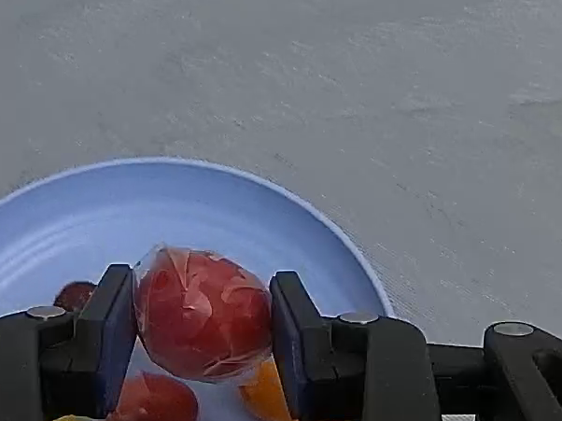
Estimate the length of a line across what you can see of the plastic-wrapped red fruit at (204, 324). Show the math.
Actual size ≈ 2.7 cm
Edges: (204, 250), (204, 382)
Size in the image = 382 - 250 = 132 px
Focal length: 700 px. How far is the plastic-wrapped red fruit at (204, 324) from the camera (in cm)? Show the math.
Distance from the camera = focal length × actual size / size in the image = 700 × 2.7 / 132 = 14.3 cm
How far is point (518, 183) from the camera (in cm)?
29.3
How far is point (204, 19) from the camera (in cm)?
39.8
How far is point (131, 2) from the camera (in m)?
0.419
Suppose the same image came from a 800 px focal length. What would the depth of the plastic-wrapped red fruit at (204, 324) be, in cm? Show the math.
Distance from the camera = focal length × actual size / size in the image = 800 × 2.7 / 132 = 16.4 cm
